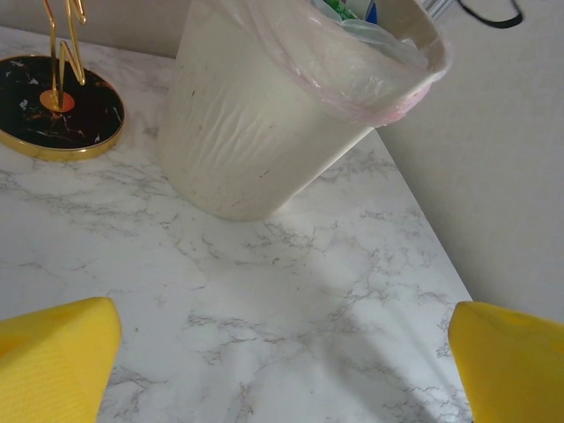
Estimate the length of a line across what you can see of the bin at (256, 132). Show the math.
Real size ≈ 26.9 cm
Opposite edges: (166, 110), (408, 110)
Size in the image = 408 - 166 = 242 px
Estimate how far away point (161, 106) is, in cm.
52.7
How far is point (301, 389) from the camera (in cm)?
40.9
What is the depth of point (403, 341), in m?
0.529
